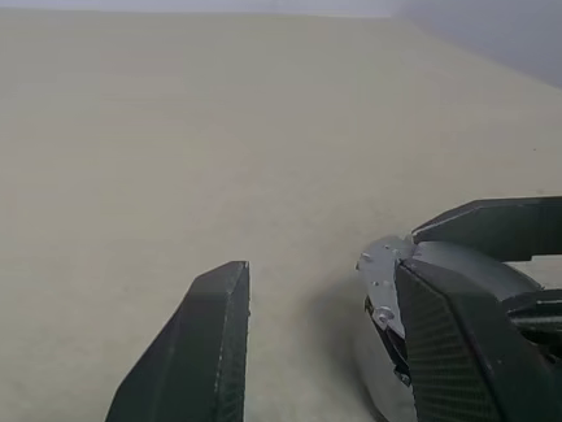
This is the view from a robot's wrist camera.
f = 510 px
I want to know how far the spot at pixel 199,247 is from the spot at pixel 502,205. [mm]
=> ~139 mm
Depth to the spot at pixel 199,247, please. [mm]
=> That's 254 mm.
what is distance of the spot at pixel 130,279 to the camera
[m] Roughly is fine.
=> 0.23 m.
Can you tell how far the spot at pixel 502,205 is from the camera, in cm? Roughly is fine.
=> Its depth is about 20 cm.
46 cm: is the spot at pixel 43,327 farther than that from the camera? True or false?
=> False.
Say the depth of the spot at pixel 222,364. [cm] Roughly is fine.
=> The depth is 7 cm.
